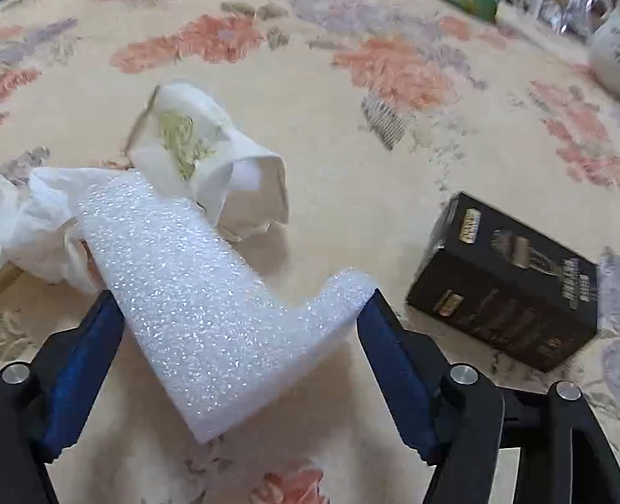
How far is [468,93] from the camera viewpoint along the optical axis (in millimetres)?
302

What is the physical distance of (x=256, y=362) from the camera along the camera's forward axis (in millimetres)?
90

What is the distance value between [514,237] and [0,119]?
0.318 metres

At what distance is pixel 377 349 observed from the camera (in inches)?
4.03

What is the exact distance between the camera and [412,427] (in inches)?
3.12

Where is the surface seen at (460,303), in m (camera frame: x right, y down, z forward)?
(0.061, 0.022, 0.149)

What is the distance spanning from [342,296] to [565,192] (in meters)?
0.230

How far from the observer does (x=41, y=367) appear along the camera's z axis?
69mm

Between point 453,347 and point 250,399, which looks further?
point 453,347

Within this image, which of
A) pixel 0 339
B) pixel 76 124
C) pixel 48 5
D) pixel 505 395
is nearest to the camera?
pixel 505 395

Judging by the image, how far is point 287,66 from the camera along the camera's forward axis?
28.0 cm

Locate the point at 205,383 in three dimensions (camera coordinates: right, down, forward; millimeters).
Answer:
(-23, 31, 85)

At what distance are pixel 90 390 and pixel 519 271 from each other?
146 millimetres

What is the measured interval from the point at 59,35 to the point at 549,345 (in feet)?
1.501

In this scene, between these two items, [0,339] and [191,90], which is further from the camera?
[191,90]

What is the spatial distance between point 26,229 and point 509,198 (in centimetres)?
25.9

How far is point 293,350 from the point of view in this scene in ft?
0.307

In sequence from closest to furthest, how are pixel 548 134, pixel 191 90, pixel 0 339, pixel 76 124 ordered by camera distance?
pixel 0 339, pixel 191 90, pixel 76 124, pixel 548 134

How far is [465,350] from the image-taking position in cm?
15.6

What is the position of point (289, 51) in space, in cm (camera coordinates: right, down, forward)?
(-1.3, -17.0, 29.9)

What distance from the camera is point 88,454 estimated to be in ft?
0.345

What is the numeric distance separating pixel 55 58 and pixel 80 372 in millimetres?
315

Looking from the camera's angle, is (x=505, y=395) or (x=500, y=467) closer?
(x=505, y=395)
